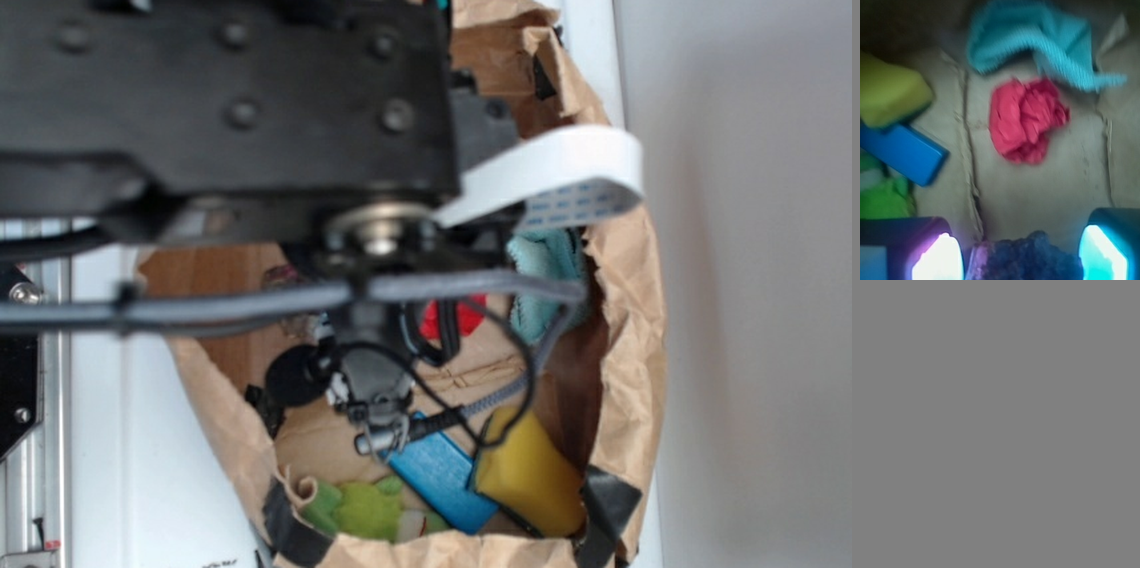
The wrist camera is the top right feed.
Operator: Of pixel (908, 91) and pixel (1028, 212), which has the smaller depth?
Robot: Pixel (908, 91)
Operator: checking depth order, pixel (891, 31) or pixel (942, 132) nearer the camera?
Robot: Pixel (891, 31)
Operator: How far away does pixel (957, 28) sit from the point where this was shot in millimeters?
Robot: 171 mm
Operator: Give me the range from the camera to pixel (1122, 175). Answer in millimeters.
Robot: 181 mm
